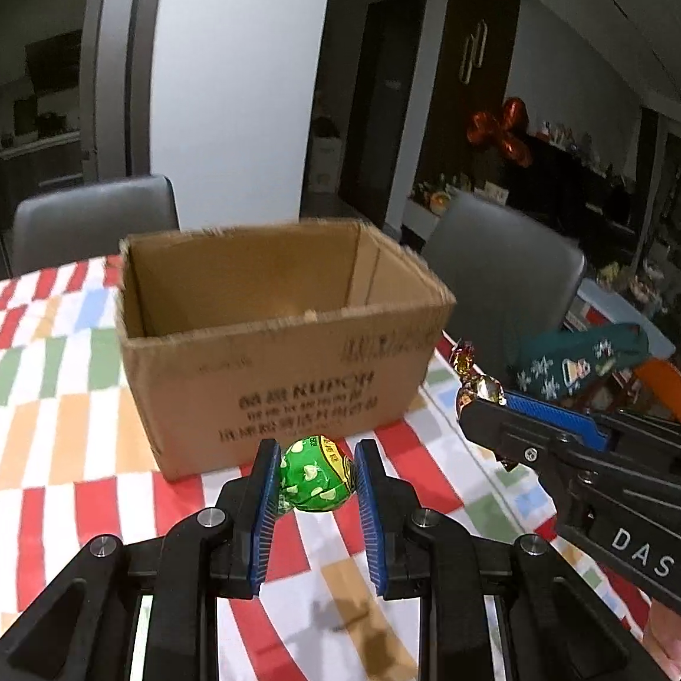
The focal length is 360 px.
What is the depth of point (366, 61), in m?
2.509
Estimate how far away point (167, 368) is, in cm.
19.1
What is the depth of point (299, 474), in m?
0.110
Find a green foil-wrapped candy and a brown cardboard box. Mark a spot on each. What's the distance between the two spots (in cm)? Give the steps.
Green foil-wrapped candy: at (316, 474), depth: about 10.9 cm
Brown cardboard box: at (293, 331), depth: about 21.0 cm
Gap in the image plane: about 5.4 cm
Depth gap = 21.0 - 10.9 = 10.1 cm
Straight-line distance = sqrt(gap in the image plane^2 + depth gap^2) = sqrt(5.4^2 + 10.1^2) = 11.5 cm
